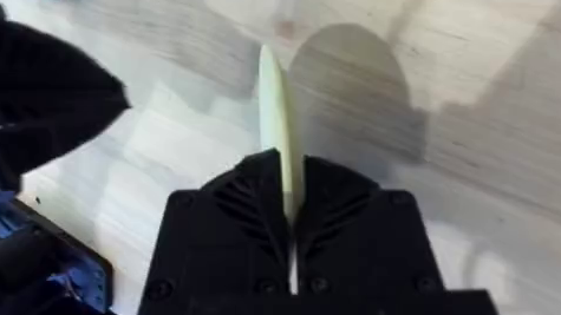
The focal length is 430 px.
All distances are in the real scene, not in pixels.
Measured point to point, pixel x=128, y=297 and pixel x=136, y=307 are 13 mm apart.
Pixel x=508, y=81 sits 211 mm from the camera.
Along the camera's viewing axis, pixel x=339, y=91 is 259 mm out.
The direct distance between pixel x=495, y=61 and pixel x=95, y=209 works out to 384 mm.
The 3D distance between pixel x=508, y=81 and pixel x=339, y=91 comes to 91 mm.
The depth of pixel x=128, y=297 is 467 mm.
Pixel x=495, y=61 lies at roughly 210 mm from the camera.
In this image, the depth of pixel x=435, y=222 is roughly 261 mm.
